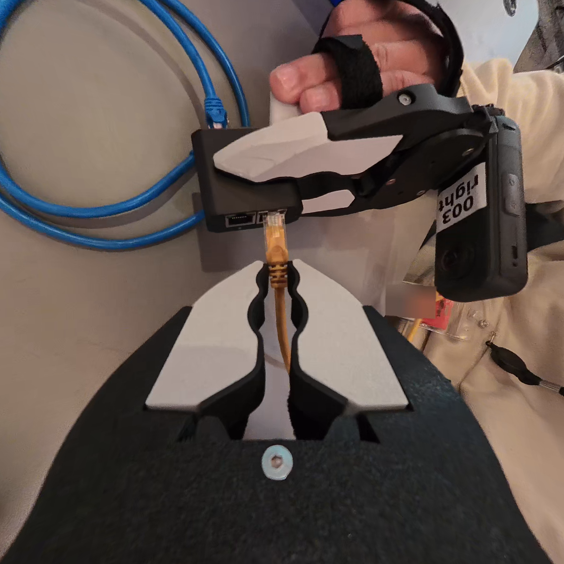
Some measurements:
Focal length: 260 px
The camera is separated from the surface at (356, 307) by 9 centimetres.
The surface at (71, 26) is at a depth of 15 centimetres.
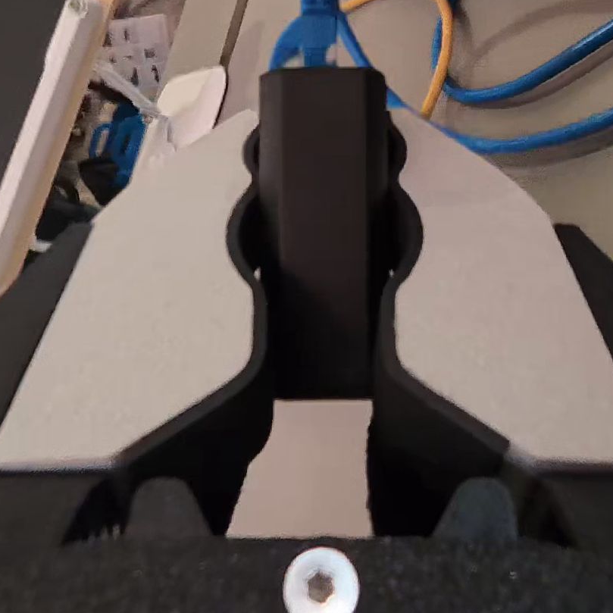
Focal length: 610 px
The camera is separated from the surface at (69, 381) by 7 centimetres.
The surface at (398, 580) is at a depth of 6 centimetres.
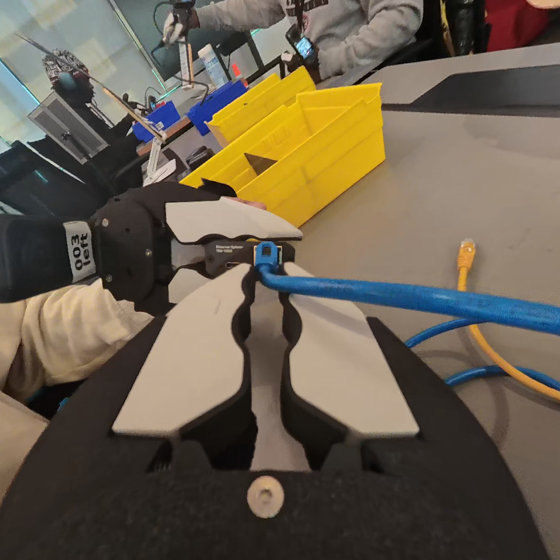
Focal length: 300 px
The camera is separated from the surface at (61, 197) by 121 centimetres.
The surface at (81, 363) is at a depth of 36 centimetres.
